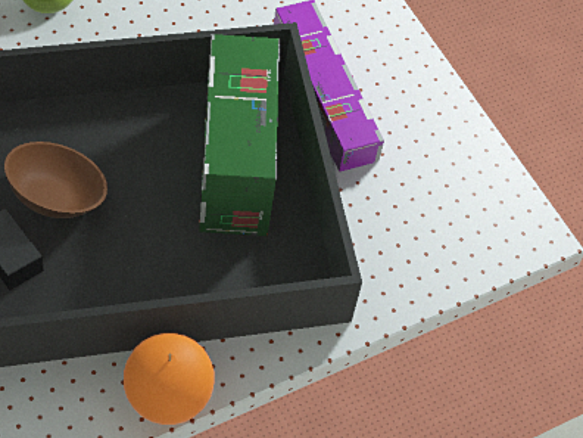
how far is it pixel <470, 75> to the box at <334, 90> 1.02 m
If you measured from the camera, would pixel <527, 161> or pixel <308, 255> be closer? pixel <308, 255>
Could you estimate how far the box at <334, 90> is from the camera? 1.38 m
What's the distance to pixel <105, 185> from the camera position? 1.31 m
